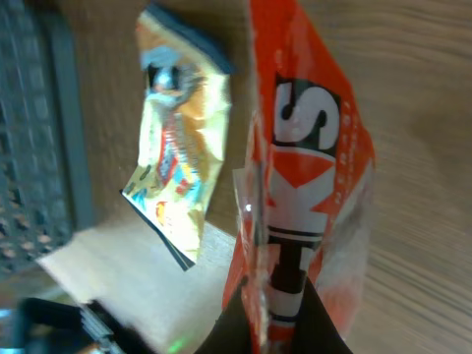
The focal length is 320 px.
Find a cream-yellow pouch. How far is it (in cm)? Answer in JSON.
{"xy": [185, 65], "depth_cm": 25.1}
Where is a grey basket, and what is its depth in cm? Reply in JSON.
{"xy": [19, 206], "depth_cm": 41.8}
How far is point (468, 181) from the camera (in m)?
0.184
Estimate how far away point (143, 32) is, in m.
0.288
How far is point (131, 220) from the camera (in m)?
0.450
